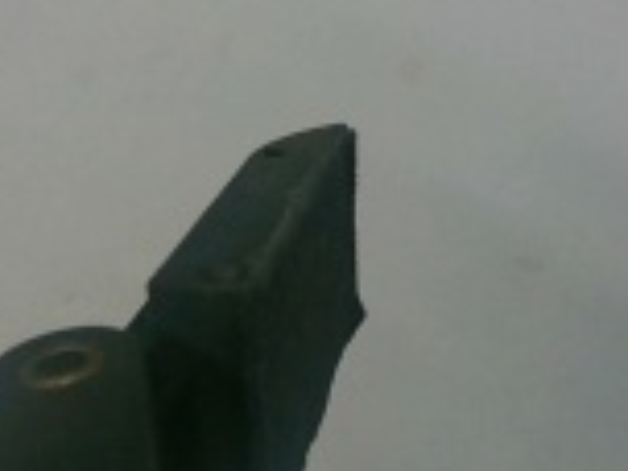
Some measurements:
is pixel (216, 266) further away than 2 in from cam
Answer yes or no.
Yes
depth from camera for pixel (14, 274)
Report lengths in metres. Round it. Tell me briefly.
Seen from the camera, pixel (14, 274) lies at a depth of 0.22 m.
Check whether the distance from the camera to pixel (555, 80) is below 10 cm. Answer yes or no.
No
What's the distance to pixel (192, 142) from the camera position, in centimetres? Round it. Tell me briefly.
From the lens, pixel (192, 142) is about 22 cm away.
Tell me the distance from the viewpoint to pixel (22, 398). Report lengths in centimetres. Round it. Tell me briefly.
The camera is separated from pixel (22, 398) by 7 cm.
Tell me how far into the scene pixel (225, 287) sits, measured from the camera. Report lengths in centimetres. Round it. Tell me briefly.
The distance from the camera to pixel (225, 287) is 7 cm.
